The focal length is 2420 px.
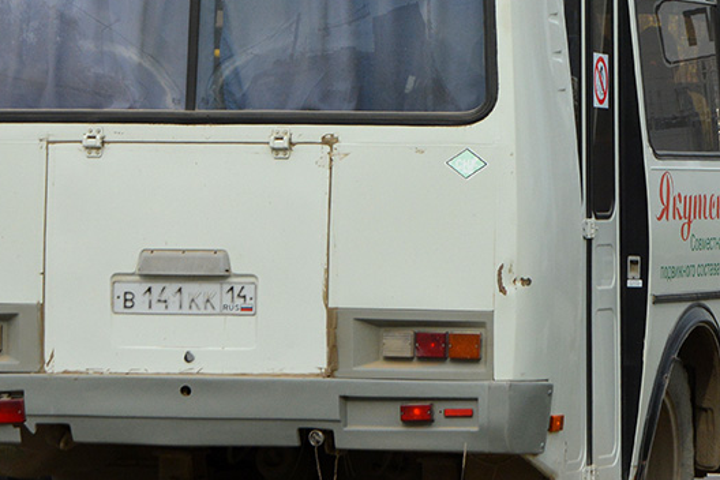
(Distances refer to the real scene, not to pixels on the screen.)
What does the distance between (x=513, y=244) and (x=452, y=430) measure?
0.63m

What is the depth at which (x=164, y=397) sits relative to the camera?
8005 millimetres

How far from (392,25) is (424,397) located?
4.13 ft

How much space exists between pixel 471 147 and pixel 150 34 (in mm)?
1208

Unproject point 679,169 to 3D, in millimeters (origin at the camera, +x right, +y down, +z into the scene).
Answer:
(1205, -264, 9084)

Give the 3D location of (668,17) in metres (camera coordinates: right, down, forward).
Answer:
(1.18, -0.85, 9.16)

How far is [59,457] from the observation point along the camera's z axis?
8578 mm

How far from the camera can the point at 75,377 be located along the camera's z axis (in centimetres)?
810

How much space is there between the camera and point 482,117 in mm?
7889

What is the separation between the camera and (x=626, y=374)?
8620mm

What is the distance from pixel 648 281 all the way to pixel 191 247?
5.78 ft

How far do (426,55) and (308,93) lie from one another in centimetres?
41

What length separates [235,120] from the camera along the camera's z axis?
808 centimetres

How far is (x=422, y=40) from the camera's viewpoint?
8.03m

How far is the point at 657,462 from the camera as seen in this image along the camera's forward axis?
9256 mm

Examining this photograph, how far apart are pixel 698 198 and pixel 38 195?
8.49 feet

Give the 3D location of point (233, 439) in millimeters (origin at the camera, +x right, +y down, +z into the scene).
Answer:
(-412, 652, 7953)

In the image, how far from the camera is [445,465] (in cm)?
818
